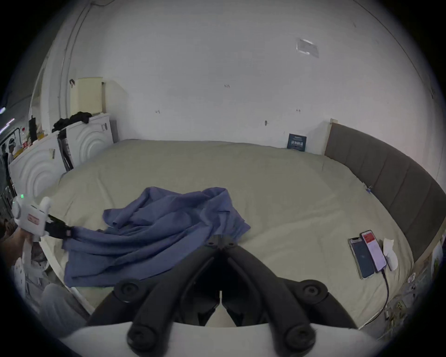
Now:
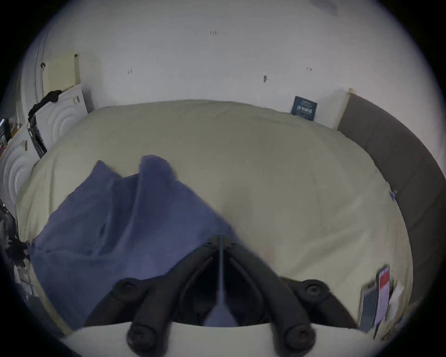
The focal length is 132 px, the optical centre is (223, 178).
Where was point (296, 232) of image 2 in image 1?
[292, 206]
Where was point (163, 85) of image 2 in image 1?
[188, 127]
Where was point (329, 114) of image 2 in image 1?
[316, 143]
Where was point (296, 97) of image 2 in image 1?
[290, 135]
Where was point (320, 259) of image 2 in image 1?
[309, 217]
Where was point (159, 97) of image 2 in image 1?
[184, 136]
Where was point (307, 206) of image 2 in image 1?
[297, 197]
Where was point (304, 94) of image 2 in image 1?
[296, 131]
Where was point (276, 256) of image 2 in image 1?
[285, 214]
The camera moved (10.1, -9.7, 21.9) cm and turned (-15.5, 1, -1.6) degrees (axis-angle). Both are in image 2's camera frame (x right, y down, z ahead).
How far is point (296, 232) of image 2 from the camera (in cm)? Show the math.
Same point in image 1: (292, 206)
Lens distortion: too large to triangulate
Estimated depth ≈ 18.1 cm
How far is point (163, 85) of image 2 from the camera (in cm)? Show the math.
Same point in image 1: (188, 127)
Lens distortion: too large to triangulate
Estimated depth ≈ 69.0 cm
